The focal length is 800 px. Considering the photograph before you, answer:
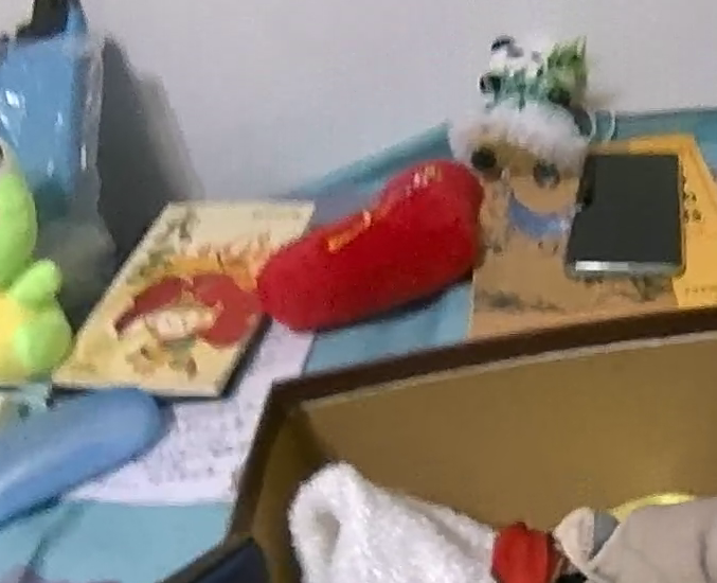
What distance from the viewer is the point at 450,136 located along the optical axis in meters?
0.588

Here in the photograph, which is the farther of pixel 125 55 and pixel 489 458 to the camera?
pixel 125 55

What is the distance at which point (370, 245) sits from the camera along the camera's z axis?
0.488m

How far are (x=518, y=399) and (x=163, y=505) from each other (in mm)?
229

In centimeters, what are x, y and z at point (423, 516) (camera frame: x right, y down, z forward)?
(2.0, 7.3, 24.9)

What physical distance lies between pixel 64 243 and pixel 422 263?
11.17 inches

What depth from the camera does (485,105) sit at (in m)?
0.562

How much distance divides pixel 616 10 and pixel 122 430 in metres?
0.459

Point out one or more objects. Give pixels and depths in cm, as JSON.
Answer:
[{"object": "blue bag", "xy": [10, 116], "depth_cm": 60.1}, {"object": "brown cardboard box", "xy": [650, 333], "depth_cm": 28.0}, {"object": "red plush", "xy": [375, 254], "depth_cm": 48.6}, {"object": "blue case", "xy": [48, 456], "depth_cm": 44.0}, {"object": "white towel", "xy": [375, 563], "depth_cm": 23.0}, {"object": "small panda plush", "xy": [531, 106], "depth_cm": 54.8}]

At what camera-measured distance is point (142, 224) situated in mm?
771

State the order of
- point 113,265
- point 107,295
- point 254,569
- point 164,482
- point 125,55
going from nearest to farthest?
point 254,569
point 164,482
point 107,295
point 113,265
point 125,55

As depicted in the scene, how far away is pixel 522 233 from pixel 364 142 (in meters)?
0.201

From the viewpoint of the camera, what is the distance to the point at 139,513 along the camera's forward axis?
420 millimetres

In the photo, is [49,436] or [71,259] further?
[71,259]

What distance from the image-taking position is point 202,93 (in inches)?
26.68

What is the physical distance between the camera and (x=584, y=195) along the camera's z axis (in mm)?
534

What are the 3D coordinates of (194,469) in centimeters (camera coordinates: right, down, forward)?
(-9.7, 10.0, 44.1)

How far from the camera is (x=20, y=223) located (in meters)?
0.509
